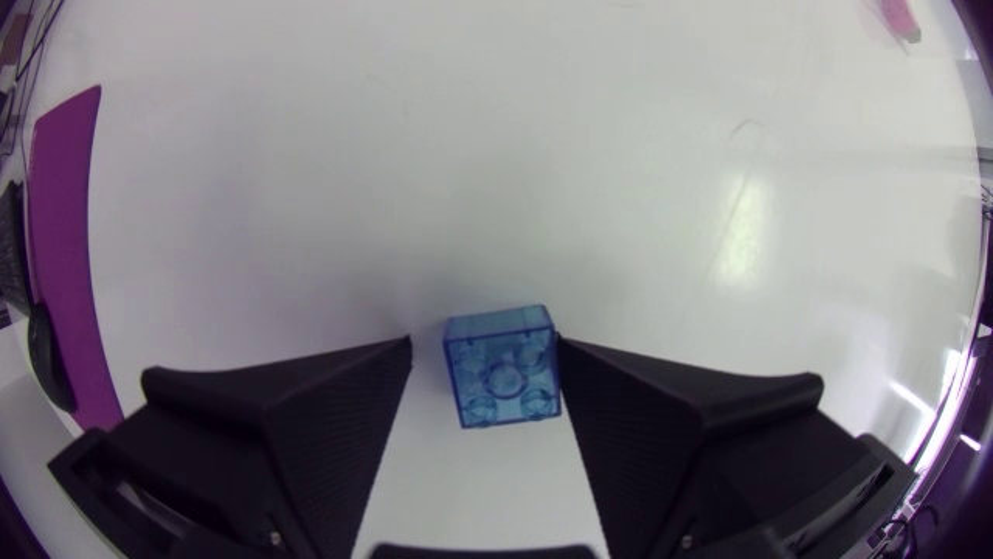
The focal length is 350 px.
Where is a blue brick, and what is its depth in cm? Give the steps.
Location: (501, 359)
Opposite edges: (449, 375), (555, 359)
Size in the image = sqrt((555 - 449)^2 + (375 - 359)^2) = 107 px
Physical size ≈ 3.1 cm
Distance = focal length * physical size / size in the image = 350 * 3.1 / 107 = 10.1 cm
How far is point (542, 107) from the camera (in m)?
0.103
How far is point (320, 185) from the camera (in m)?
0.109
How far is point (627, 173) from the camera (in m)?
0.106
